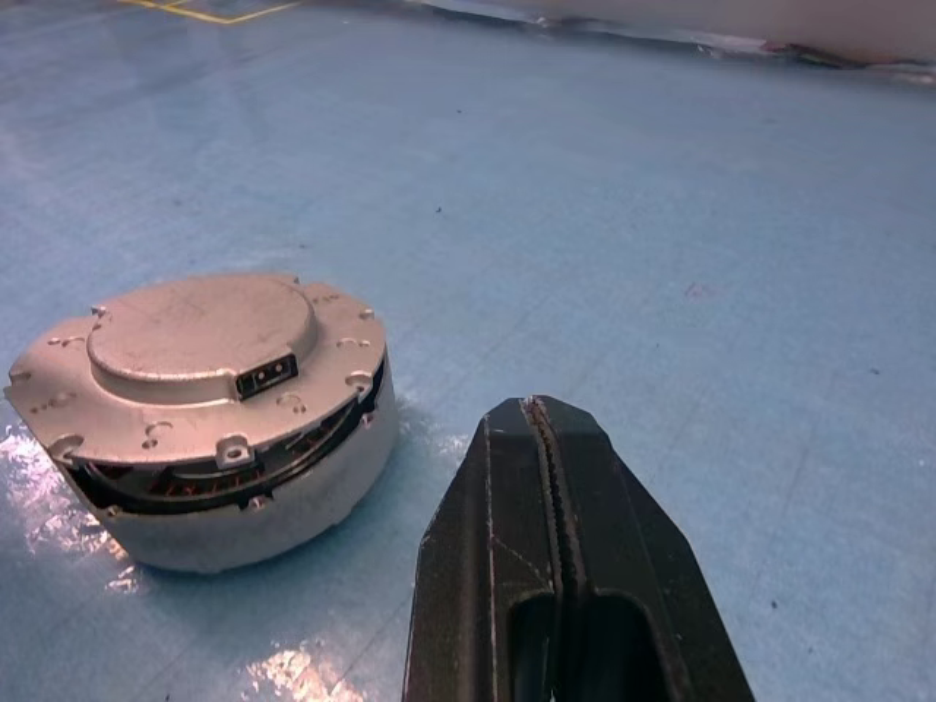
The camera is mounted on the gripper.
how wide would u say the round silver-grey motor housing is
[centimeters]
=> 8.9 cm
